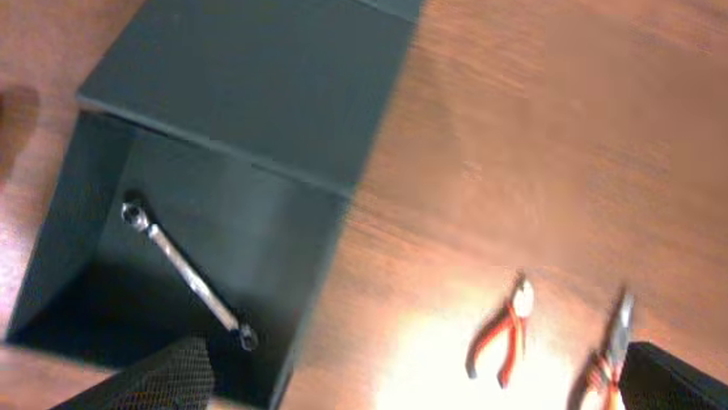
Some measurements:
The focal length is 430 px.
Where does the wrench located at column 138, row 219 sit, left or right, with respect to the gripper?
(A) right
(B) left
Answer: (B)
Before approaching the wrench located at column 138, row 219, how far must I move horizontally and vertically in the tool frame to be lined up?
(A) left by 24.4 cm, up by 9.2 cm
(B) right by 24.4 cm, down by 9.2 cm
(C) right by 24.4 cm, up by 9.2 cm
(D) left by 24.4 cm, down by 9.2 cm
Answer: (D)
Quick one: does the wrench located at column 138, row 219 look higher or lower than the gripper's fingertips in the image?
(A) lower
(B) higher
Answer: (B)
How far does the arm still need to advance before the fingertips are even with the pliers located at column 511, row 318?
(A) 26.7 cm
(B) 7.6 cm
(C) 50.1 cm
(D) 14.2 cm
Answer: (A)
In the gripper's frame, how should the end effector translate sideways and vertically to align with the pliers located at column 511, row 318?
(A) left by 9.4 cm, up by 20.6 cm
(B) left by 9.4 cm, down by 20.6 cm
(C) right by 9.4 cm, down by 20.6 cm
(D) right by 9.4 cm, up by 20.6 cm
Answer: (C)
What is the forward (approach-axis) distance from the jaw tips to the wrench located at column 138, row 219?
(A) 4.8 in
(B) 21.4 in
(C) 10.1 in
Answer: (C)
